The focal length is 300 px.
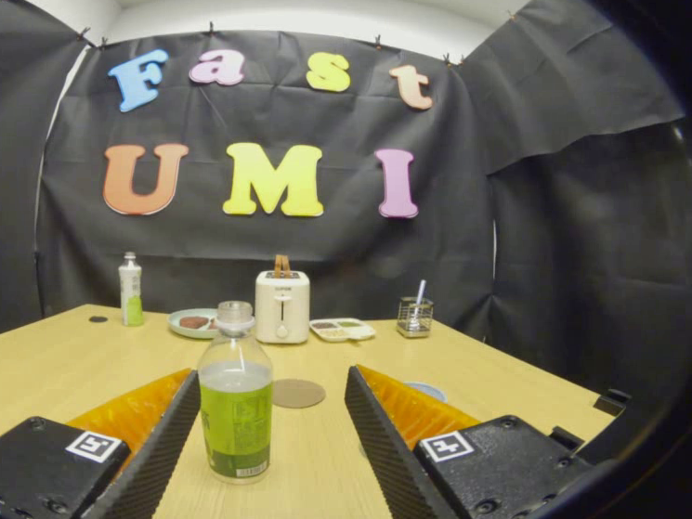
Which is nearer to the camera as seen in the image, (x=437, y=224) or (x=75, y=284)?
(x=75, y=284)

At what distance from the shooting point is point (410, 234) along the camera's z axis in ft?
3.490

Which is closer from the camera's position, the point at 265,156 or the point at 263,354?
the point at 263,354

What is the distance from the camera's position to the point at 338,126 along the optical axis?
99.0 cm

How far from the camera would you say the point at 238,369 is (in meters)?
0.172

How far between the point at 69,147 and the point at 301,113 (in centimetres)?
89.1

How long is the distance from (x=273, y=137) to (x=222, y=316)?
0.920m

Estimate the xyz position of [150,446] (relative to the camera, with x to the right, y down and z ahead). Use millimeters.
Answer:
(-57, 71, 62)

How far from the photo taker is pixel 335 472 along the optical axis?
0.744 ft

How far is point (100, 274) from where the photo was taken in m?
0.727

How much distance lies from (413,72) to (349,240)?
3.047 feet

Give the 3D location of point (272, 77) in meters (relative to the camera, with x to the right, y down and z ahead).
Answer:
(-0.232, -0.797, 0.912)

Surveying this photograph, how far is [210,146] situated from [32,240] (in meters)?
0.760

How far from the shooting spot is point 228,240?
88.1 cm

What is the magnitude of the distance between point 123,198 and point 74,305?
474mm

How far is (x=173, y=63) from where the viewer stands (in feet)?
2.593

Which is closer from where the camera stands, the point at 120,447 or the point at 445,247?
the point at 120,447

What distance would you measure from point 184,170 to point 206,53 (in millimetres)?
632

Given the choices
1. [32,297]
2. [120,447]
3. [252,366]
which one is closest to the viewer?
[120,447]

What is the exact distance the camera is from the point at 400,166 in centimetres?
104.6

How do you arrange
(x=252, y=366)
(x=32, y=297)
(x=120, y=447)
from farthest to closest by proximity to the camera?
(x=32, y=297)
(x=252, y=366)
(x=120, y=447)

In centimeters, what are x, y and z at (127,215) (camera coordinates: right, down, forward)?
(-69.3, -16.4, 76.8)

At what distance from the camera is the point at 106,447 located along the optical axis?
0.047 m
